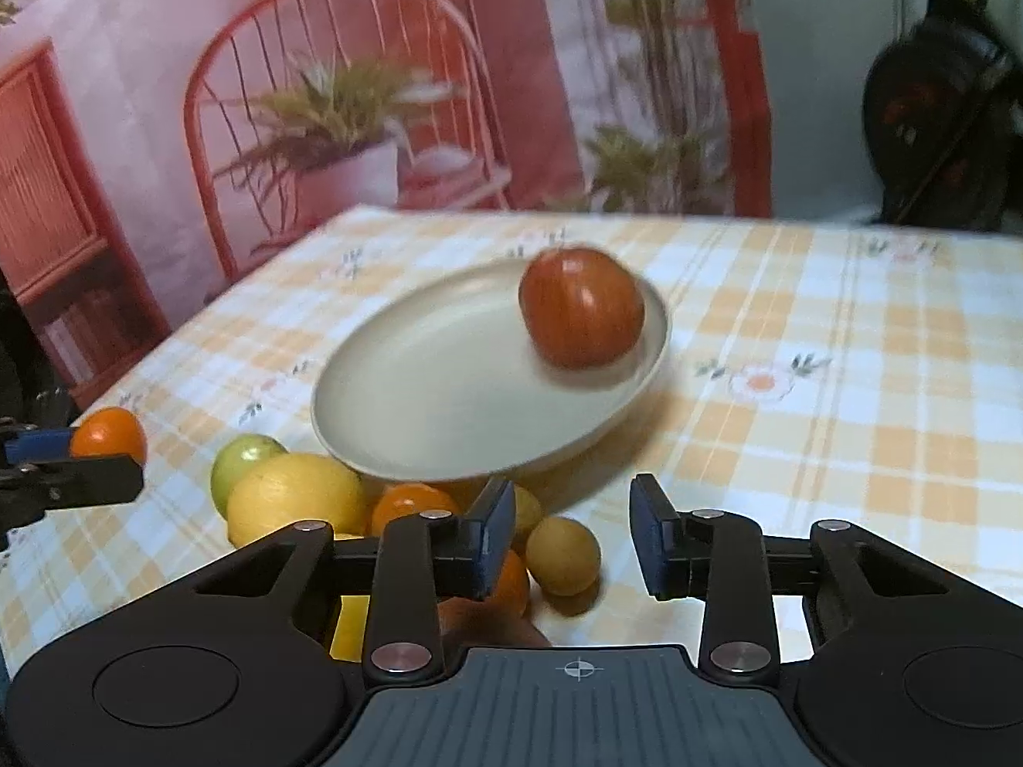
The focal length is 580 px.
### Which is closer: the orange, the plate?
It looks like the orange is nearer.

### Hey, how wide's the apple?
Maybe 6.6 cm.

### Which object has the greater depth, the apple or the small yellow fruit?
The apple is the more distant one.

### Estimate the distance that separates the small yellow fruit at (561, 554) and the apple at (582, 307).
That's roughly 12.8 cm.

